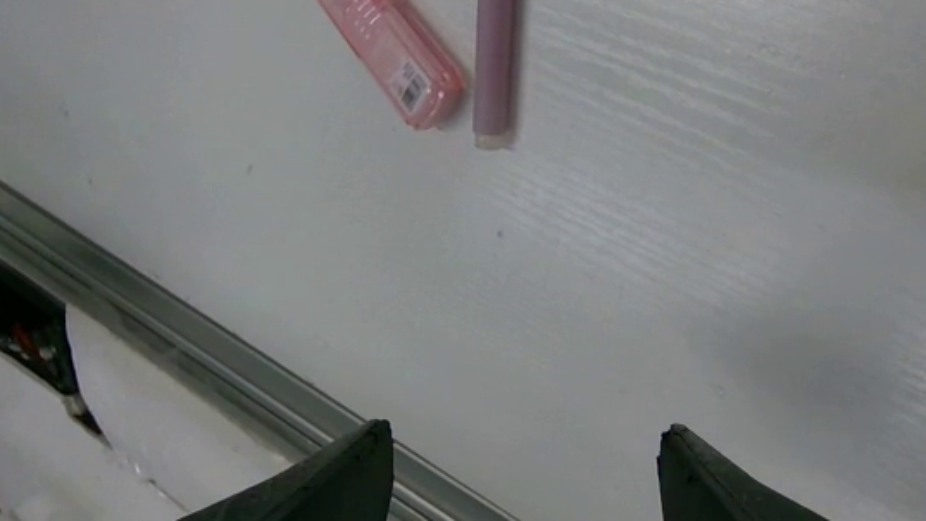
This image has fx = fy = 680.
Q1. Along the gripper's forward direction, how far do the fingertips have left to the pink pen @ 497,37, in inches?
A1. around 5.4 inches

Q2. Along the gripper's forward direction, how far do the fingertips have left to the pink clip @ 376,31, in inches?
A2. around 6.2 inches

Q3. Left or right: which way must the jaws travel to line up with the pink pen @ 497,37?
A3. left

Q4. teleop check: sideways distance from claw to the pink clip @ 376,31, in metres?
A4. left by 0.056 metres

